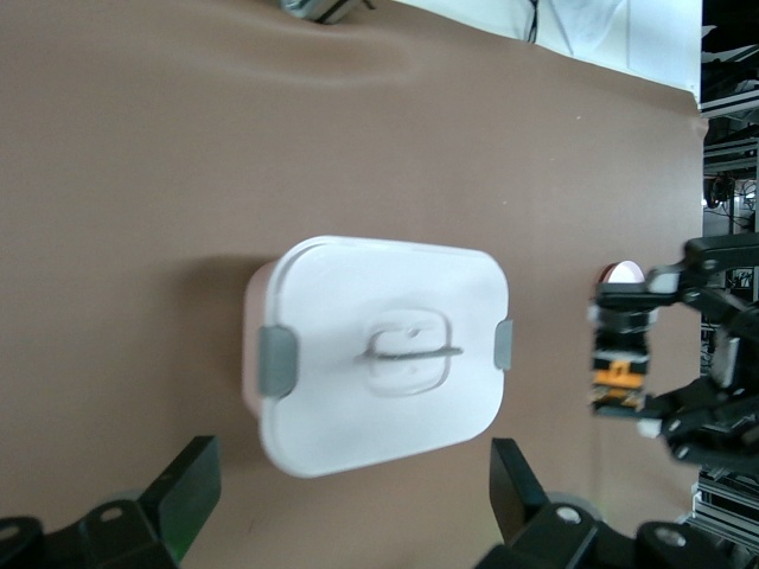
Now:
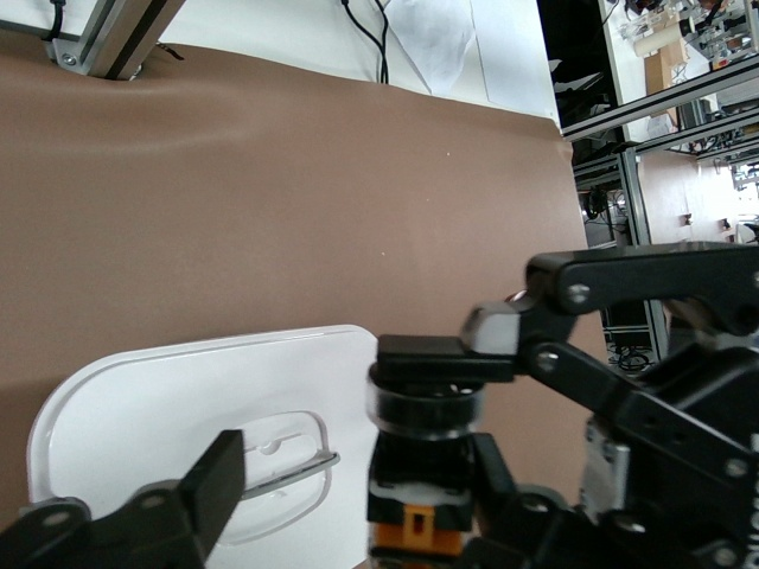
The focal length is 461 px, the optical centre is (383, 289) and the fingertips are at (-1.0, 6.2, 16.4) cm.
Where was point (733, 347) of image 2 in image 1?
out of view
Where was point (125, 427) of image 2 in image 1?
[323, 290]
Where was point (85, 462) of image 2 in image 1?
[300, 307]
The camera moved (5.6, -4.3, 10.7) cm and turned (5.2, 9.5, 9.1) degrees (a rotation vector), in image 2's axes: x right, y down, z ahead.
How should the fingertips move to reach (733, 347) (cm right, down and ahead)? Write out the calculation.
Match in image 1: out of view, so can't triangulate
Depth by eye: about 16.0 cm
Right of the camera: about 12.3 cm
Down from the camera: about 2.0 cm
From the fingertips = (right, down, depth) - fingertips = (12.3, 2.0, 16.0) - (-1.0, 6.2, 16.4) = (13.3, -4.2, -0.4) cm
Between the fingers? no
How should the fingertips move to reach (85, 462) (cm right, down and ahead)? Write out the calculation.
Match in image 1: (300, 307)
Lens distortion: small
Without the rotation = (300, 307) rotated by (-5.2, -9.5, -9.1) degrees = (225, 371)
Parallax in x = 225 - 85 = 140 px
Pixels from centre = 225 - 383 = -158 px
Depth = (focal length * move right - pixels from centre * move ahead) / parallax = (461 * 5.6 - (-158) * 10.7) / 140 = (2581.6 - (-1690.6)) / 140 = 4272.2 / 140 = 30.5 cm
Right of the camera: about -19.9 cm
Down from the camera: about 11.6 cm
From the fingertips = (right, down, depth) - fingertips = (-19.9, 11.6, 30.5) - (-1.0, 6.2, 16.4) = (-18.9, 5.4, 14.1) cm
Between the fingers? no
